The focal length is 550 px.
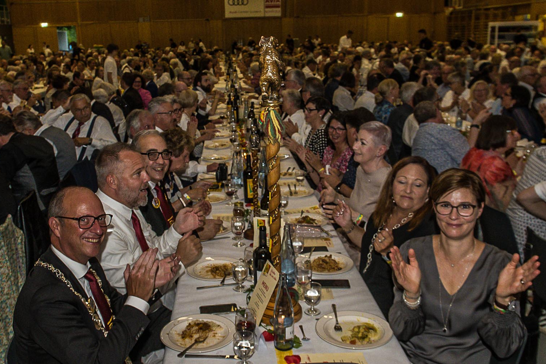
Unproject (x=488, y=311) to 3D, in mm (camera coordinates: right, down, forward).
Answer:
(868, 523, 2300)

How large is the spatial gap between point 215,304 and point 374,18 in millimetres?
25660

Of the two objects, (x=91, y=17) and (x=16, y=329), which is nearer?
(x=16, y=329)

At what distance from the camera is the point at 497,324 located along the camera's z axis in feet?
7.19

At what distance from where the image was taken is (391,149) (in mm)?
6672

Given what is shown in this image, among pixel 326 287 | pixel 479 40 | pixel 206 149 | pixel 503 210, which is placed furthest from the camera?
pixel 479 40

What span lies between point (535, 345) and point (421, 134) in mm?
2324

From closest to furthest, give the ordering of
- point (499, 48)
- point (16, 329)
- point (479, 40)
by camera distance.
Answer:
point (16, 329), point (499, 48), point (479, 40)

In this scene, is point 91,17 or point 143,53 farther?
point 91,17

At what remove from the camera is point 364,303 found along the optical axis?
101 inches

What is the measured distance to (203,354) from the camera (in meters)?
2.15

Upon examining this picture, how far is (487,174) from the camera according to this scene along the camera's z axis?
13.2 ft

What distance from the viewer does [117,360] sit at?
1.93 metres

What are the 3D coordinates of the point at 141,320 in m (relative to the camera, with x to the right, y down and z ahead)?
(-0.49, 0.51, 2.05)

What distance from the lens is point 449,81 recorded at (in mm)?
8860

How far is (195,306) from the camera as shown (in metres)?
2.57

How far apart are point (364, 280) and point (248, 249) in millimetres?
694

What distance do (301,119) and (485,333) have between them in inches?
187

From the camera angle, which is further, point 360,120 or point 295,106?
point 295,106

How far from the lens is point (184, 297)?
8.75 feet

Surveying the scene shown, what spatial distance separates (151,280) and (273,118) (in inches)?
31.3

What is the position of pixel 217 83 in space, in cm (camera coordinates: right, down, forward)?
(-143, -253, 1409)

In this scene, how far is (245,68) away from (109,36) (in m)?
13.4
